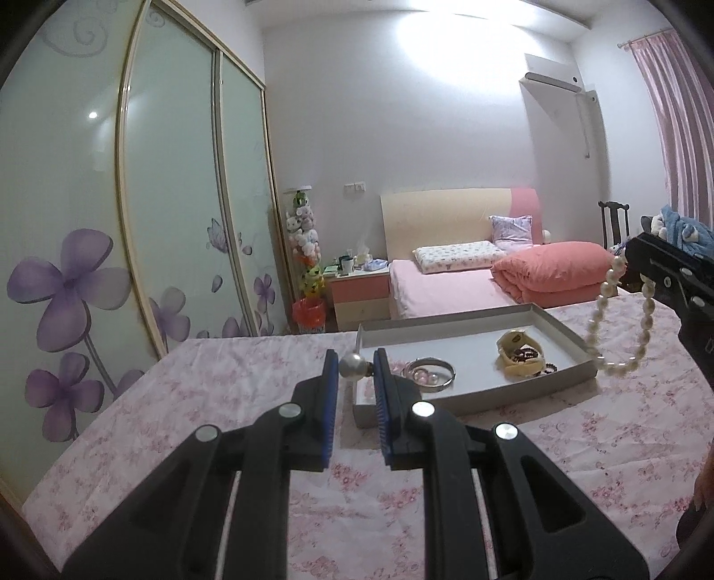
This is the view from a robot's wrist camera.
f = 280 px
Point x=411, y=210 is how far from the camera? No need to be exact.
213 centimeters
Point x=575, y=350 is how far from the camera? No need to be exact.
29 centimeters
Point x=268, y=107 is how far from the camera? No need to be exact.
196 centimeters
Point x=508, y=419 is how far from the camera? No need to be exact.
24 centimeters
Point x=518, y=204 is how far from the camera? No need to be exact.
203 centimeters
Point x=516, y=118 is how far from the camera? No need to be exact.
186 centimeters
